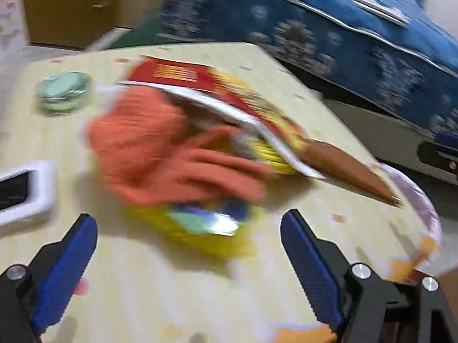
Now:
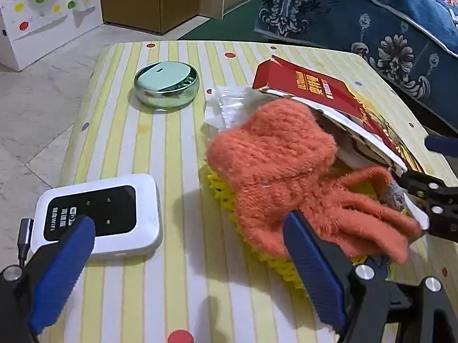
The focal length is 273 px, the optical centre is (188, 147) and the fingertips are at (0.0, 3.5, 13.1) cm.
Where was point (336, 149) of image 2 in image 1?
[184, 117]
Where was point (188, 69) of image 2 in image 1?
[79, 76]
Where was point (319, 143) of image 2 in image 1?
[163, 114]
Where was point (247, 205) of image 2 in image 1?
[105, 167]
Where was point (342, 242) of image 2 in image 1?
[190, 188]
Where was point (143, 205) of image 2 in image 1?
[41, 182]
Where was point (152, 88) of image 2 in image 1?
[49, 95]
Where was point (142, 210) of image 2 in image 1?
[40, 186]
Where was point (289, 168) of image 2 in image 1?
[134, 134]
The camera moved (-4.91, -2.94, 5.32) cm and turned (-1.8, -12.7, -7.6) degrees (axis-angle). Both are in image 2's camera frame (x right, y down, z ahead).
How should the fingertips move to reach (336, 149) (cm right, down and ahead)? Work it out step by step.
Match in image 1: (184, 117)
Lens distortion: too large to triangulate
Depth by eye ≈ 14.4 cm
Right of the camera ≈ 8.7 cm
Down from the camera ≈ 0.1 cm
Offset = (right, down, depth) - fingertips = (8.7, 0.1, 14.4) - (0.0, 3.5, 13.1) = (8.7, -3.4, 1.3) cm
If I closed now, would that point be between the fingertips? no
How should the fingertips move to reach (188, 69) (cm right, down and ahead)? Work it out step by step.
Match in image 1: (79, 76)
Lens distortion: too large to triangulate
Depth by eye ≈ 28.5 cm
Right of the camera ≈ 0.0 cm
Down from the camera ≈ -8.4 cm
Offset = (right, down, depth) - fingertips = (0.0, -8.4, 28.5) - (0.0, 3.5, 13.1) = (0.0, -11.9, 15.4) cm
If I closed now, would that point be between the fingertips? no
